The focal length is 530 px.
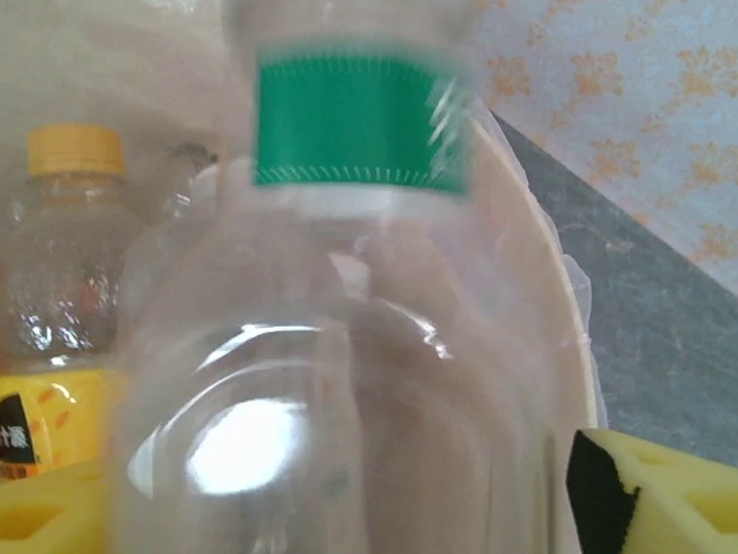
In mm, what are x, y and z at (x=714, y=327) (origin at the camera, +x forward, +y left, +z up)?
(551, -356, -52)

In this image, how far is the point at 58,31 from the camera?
181mm

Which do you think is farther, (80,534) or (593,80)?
(593,80)

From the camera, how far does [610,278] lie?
54.5 centimetres

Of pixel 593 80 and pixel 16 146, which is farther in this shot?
pixel 593 80

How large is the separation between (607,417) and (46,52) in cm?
48.9

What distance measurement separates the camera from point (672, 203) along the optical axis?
1.829 ft

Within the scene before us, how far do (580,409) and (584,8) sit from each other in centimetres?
45.3

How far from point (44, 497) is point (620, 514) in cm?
8.0

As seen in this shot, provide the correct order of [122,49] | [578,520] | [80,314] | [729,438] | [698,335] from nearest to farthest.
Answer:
[578,520] → [80,314] → [122,49] → [729,438] → [698,335]

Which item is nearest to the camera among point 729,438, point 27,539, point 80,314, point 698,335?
point 27,539

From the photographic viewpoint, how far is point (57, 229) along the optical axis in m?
0.17

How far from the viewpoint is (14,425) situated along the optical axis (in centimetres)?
15.3

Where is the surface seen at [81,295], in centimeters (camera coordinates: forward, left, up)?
(16.8, 9.2, -0.6)

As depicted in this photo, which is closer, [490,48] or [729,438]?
[729,438]

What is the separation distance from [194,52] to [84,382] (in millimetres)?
123

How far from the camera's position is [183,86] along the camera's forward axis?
0.691 feet

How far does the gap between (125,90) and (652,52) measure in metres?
0.45

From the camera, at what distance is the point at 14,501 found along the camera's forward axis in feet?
0.24

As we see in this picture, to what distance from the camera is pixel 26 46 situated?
182 mm

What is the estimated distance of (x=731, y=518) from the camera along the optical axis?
0.236 ft

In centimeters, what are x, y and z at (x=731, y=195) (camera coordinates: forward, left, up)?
(51.4, -35.1, 7.9)

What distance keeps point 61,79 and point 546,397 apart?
8.16 inches
